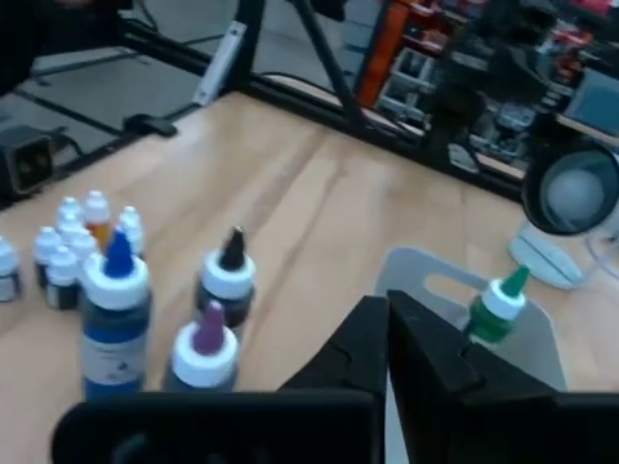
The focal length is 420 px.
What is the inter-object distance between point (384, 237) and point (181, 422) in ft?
1.517

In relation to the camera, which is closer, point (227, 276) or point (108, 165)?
point (227, 276)

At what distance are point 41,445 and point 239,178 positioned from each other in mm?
330

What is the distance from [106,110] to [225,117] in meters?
1.922

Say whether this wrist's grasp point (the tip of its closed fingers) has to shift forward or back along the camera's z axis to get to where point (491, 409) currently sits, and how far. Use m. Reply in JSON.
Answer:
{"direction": "back", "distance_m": 0.061}

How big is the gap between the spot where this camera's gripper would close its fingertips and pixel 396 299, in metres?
0.011

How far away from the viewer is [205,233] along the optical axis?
1.332 ft

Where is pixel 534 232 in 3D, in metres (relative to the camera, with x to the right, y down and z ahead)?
(0.321, 0.001, 0.570)

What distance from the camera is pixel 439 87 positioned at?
0.656m

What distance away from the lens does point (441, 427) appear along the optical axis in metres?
0.063

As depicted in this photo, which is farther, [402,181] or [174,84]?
[174,84]

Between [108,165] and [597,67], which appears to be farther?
[597,67]

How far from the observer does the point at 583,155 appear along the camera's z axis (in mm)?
452

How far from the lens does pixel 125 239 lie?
8.10 inches

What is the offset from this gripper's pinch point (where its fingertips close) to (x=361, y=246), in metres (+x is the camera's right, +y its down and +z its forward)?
(0.039, -0.003, 0.353)

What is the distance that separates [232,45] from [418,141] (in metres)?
0.339

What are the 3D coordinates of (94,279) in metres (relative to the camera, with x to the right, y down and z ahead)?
(-0.103, 0.023, 0.210)

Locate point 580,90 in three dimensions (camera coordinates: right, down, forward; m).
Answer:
(1.291, -0.673, 1.883)

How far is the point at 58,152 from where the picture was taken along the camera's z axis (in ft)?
1.320

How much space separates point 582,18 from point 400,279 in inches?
83.04

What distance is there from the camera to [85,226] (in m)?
0.341

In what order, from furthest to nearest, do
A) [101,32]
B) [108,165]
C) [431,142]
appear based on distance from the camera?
[101,32] → [431,142] → [108,165]

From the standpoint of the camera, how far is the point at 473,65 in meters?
0.504

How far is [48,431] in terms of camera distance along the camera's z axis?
0.237 metres

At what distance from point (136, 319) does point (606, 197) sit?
0.468 meters

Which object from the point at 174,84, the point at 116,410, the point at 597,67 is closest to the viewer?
the point at 116,410

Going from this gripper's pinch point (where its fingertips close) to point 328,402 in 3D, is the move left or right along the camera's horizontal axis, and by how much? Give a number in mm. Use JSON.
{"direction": "left", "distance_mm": 18}
